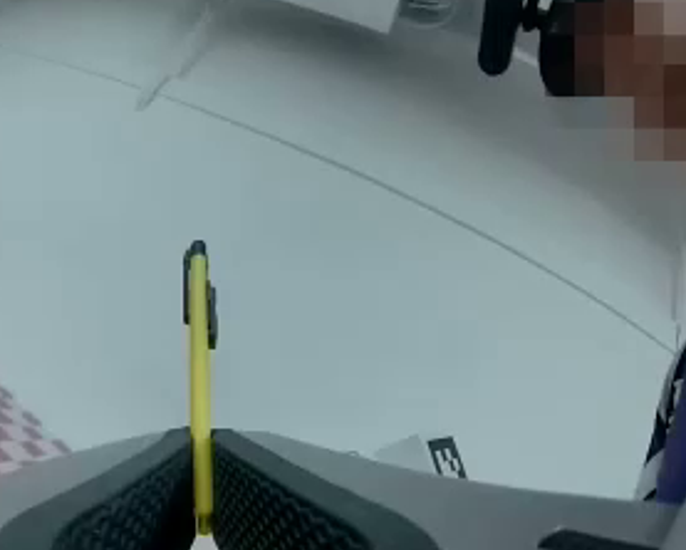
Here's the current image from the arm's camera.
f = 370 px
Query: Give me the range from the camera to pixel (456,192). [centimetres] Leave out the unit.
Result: 150.6
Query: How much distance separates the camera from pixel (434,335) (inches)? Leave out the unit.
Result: 50.2
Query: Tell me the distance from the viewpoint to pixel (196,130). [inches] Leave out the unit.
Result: 54.5
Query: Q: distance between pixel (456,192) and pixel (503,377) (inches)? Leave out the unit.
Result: 27.2
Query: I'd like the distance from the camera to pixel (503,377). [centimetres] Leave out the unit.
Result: 127.7
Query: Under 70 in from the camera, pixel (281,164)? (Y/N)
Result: Y
